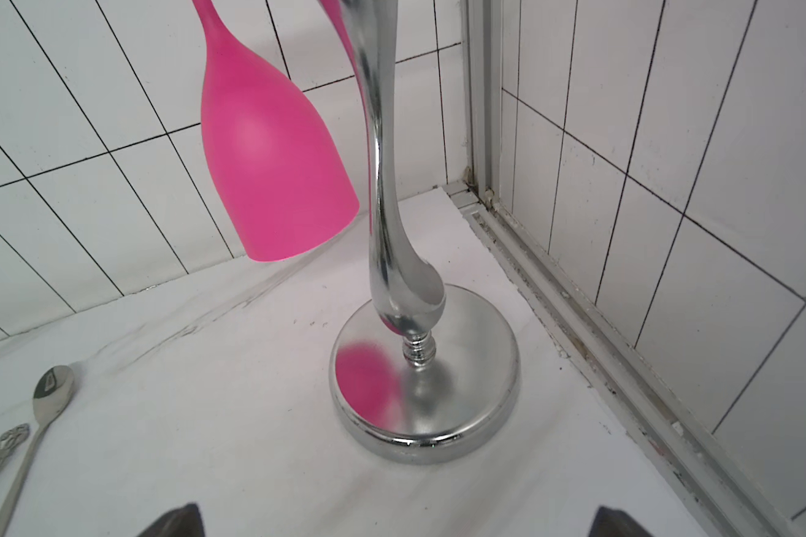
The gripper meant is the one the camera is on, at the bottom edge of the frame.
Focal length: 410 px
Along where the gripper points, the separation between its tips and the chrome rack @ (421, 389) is 174 millimeters.
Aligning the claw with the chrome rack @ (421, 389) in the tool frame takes 17 millimeters to the right and 99 millimeters down.
